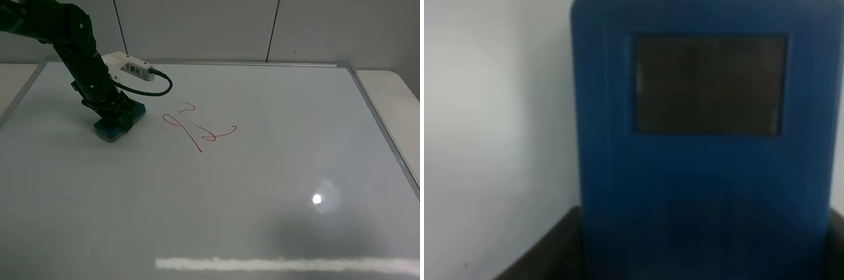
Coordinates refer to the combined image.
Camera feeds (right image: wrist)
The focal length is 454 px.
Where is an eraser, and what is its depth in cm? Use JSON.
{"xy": [707, 144], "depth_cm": 10.5}
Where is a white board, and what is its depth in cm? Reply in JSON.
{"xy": [490, 105], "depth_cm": 15.7}
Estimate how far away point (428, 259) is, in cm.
16.7
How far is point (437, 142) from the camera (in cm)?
16.0
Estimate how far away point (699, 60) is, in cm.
10.1
